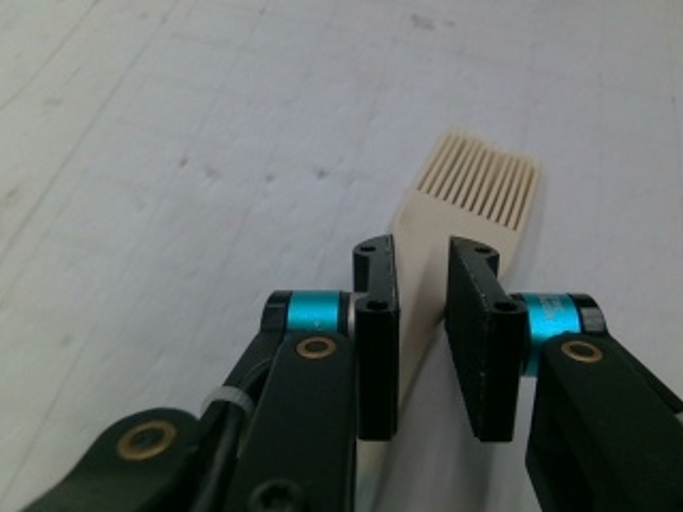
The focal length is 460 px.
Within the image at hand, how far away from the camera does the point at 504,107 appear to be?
146 mm

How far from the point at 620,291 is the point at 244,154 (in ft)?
0.365

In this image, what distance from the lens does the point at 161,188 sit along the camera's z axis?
5.24 inches

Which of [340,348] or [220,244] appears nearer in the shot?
[340,348]

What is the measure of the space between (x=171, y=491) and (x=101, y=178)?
110mm

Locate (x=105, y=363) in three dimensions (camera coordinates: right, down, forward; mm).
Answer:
(-54, 25, 112)

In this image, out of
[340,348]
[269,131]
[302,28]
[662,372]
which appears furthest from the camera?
[302,28]

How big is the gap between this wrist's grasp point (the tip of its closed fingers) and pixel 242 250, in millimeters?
47

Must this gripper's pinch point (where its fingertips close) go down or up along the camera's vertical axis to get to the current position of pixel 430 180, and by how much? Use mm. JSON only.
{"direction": "up", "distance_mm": 28}

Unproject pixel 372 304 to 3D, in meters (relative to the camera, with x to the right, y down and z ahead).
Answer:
(0.005, 0.008, 0.076)

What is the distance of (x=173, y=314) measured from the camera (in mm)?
117

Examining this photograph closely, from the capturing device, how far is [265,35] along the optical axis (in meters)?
0.161

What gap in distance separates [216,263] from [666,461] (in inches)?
4.07

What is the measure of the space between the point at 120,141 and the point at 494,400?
125mm

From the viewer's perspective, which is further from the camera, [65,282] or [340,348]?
[65,282]

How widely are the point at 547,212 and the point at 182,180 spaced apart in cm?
10.4

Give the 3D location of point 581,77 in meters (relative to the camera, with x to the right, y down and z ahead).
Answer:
(0.082, -0.061, 0.151)

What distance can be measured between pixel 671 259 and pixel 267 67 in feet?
0.444

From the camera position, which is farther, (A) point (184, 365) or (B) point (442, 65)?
(B) point (442, 65)

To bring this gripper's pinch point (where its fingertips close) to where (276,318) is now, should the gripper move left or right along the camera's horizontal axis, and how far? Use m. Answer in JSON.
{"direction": "left", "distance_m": 0.029}

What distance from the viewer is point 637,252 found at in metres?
0.122

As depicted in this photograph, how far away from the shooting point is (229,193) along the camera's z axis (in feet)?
0.434

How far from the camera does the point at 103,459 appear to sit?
5.1 centimetres

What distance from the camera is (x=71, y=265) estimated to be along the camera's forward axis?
123 millimetres

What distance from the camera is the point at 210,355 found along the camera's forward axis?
11.2cm

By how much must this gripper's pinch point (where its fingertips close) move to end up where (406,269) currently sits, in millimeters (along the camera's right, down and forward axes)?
(-4, -4, -7)

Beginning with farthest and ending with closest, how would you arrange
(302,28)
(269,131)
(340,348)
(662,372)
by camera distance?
(302,28) > (269,131) > (662,372) > (340,348)
